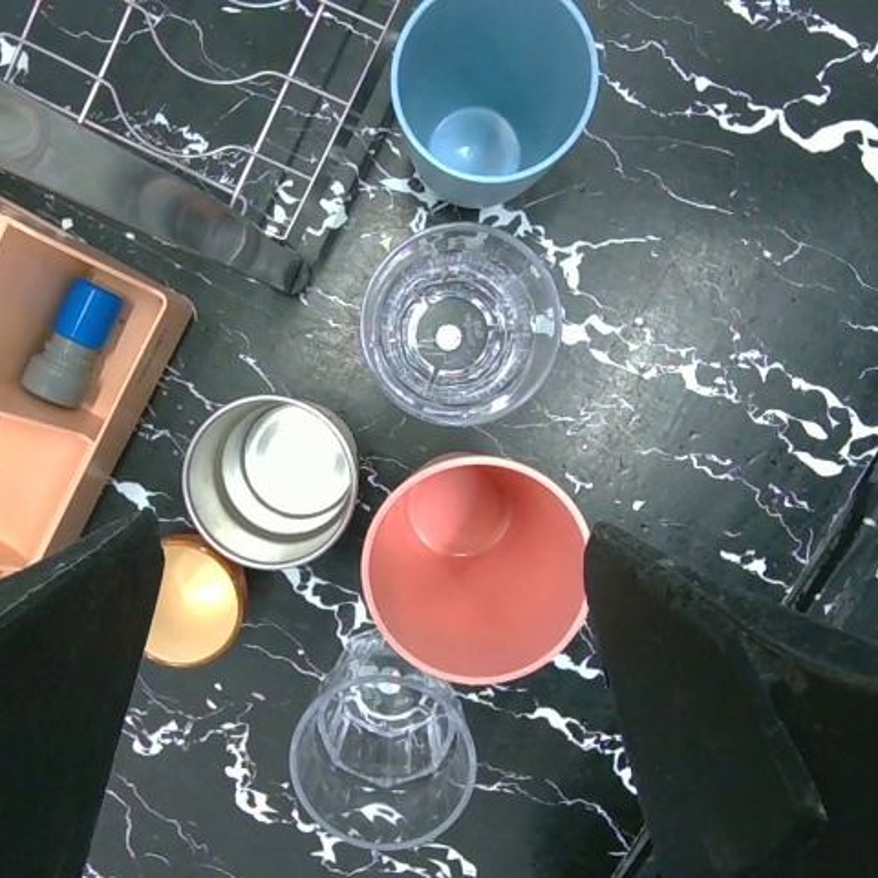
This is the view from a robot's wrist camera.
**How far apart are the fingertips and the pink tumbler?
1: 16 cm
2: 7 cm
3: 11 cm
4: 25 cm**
4

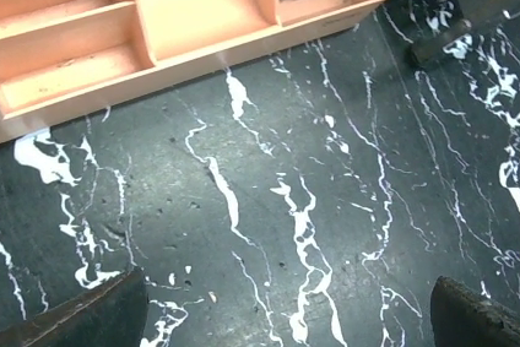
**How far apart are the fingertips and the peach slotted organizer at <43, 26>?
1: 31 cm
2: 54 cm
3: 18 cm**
3

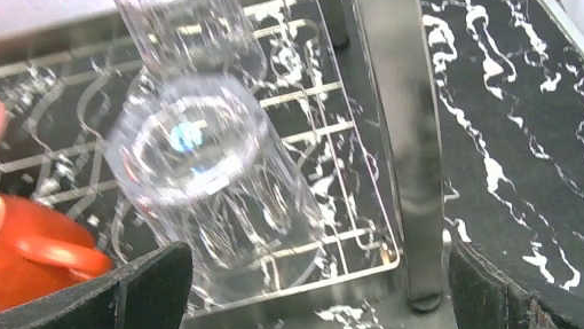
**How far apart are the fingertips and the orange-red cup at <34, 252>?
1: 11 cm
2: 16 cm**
2

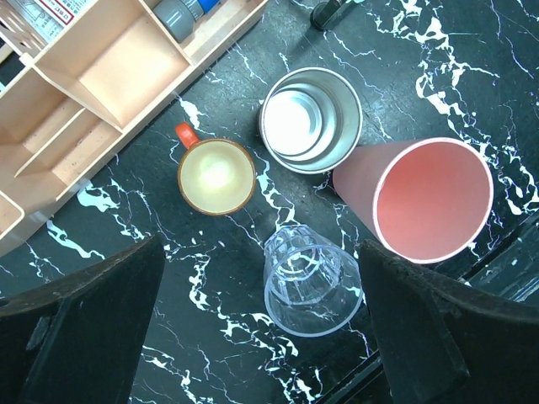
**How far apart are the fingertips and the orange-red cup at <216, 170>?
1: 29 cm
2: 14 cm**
2

